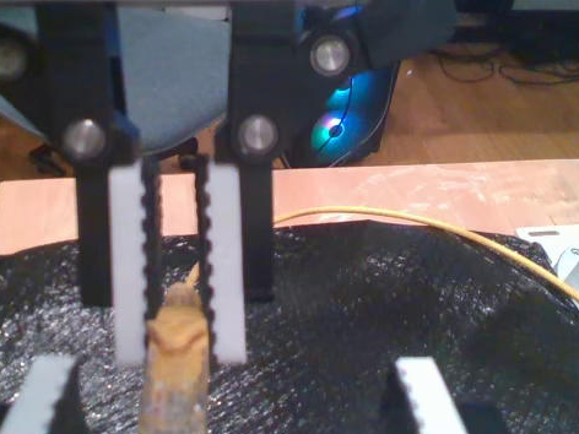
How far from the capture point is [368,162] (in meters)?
2.011

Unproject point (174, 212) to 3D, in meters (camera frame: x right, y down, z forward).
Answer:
(-0.106, -0.004, 0.686)

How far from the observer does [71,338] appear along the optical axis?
1.524ft

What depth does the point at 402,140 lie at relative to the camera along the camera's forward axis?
6.888 feet

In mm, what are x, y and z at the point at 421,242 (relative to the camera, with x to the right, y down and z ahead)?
(99, 19, 570)

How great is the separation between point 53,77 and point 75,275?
39.1 centimetres

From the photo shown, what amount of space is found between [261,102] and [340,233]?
43.4cm

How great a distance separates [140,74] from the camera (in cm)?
135.9

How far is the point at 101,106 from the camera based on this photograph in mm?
133

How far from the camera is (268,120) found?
0.138m

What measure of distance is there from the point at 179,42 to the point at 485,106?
3.780 feet

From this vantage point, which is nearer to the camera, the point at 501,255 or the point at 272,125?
the point at 272,125

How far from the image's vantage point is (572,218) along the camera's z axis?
741mm

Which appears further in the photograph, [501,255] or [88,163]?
[501,255]

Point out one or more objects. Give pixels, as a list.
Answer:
- plug (174, 389)

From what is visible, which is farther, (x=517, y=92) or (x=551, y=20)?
(x=551, y=20)

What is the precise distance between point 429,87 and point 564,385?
6.303 feet

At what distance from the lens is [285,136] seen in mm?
140
